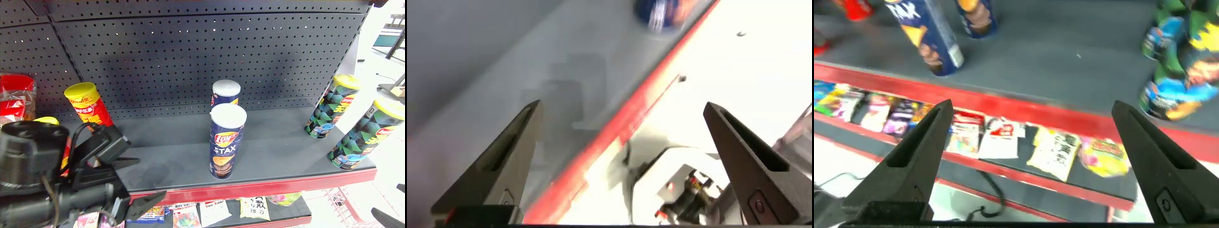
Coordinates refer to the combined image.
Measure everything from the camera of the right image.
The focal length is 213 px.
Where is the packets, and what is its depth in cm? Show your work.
Position in the image: (1055, 148)
Endpoints: (1033, 143), (1074, 159)
Apparent size = √((1074 − 1033)² + (159 − 143)²) = 44 px
Real size ≈ 14.1 cm
Distance = focal length × real size / apparent size = 213 × 14.1 / 44 = 68.3 cm
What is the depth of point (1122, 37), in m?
0.383
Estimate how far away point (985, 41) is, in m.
0.433
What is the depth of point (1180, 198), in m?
0.074
